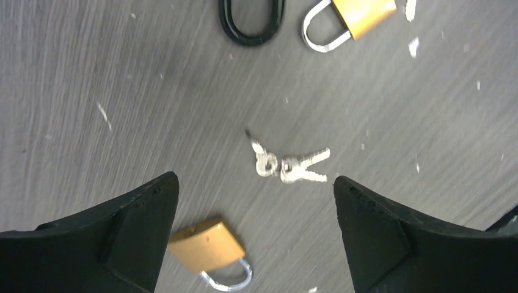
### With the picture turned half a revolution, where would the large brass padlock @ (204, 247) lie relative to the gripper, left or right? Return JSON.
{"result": "right"}

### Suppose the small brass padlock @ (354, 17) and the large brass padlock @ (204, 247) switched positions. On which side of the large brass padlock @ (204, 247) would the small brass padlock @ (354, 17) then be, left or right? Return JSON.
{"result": "left"}

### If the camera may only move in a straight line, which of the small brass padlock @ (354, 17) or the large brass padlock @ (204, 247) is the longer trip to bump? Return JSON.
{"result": "the large brass padlock"}

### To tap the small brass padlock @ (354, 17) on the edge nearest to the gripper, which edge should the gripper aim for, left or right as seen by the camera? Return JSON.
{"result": "left"}

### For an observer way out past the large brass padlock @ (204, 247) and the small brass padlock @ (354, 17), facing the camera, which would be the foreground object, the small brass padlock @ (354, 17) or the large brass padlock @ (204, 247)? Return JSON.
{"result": "the large brass padlock"}

